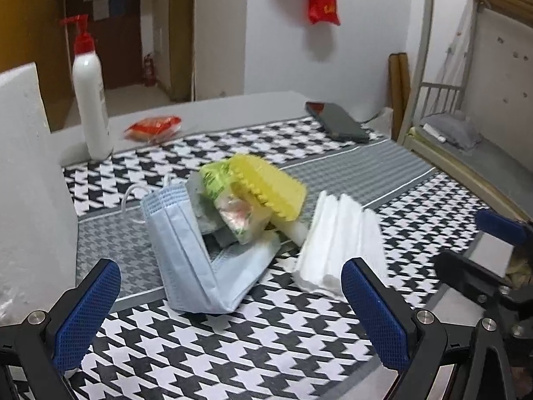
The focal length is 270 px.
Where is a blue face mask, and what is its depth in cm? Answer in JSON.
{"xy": [185, 254], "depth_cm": 15.8}
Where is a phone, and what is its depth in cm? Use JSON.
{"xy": [336, 121], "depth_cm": 44.5}
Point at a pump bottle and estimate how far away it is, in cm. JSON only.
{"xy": [92, 97], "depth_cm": 29.3}
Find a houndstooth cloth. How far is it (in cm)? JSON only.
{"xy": [211, 358], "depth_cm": 14.6}
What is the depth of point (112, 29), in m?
2.945
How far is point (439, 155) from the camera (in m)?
1.051
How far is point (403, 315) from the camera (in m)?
0.065
